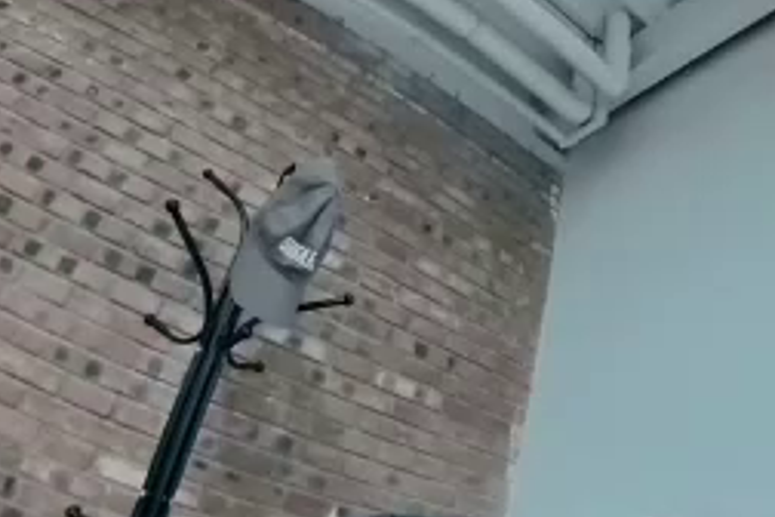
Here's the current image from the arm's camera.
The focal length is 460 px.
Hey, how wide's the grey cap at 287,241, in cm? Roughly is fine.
12 cm.

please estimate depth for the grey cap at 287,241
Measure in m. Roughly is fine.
0.67 m.

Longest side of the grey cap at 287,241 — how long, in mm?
263 mm.

